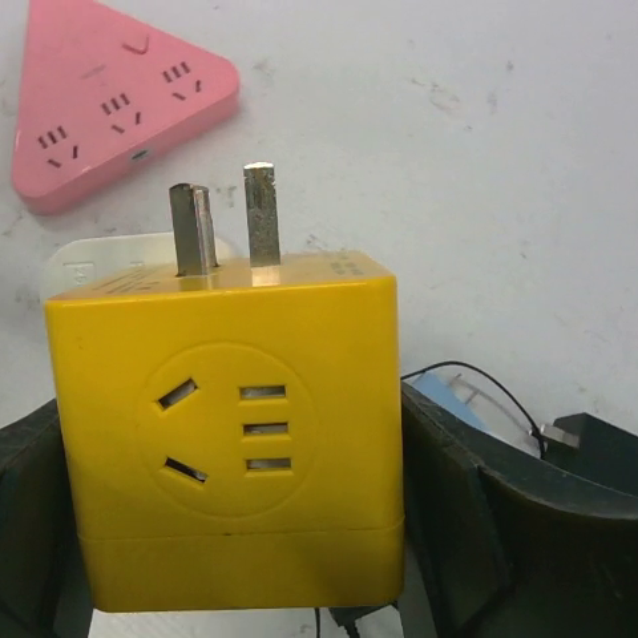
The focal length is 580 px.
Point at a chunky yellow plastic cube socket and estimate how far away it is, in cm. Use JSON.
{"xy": [229, 386], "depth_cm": 9.2}
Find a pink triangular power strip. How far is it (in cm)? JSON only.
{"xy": [128, 89], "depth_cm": 34.2}
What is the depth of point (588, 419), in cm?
29.2
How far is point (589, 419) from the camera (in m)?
0.29
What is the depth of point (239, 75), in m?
0.39
